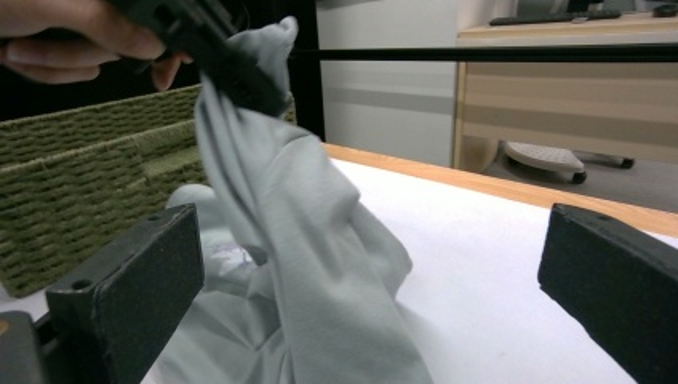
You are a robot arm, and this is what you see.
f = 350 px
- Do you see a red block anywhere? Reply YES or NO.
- NO
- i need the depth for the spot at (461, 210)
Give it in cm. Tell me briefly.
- Measured from the camera, the spot at (461, 210) is 40.2 centimetres away.
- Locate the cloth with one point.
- (311, 240)
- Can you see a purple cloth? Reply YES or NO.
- NO
